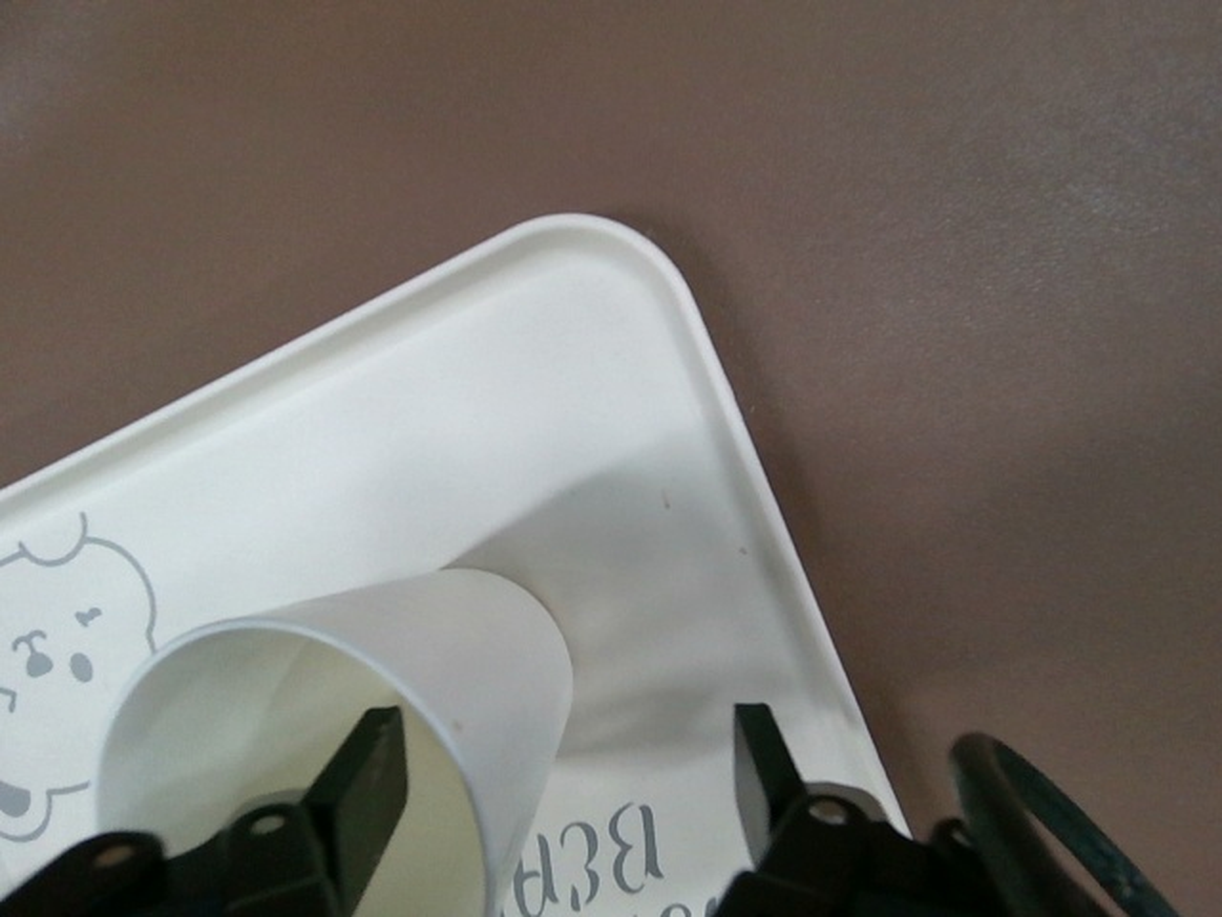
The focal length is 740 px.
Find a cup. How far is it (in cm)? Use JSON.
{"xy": [239, 711], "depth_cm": 15.8}
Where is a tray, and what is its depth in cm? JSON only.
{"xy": [524, 419], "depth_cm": 19.4}
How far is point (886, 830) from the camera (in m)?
0.113
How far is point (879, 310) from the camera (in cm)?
17.6
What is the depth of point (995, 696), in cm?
17.8
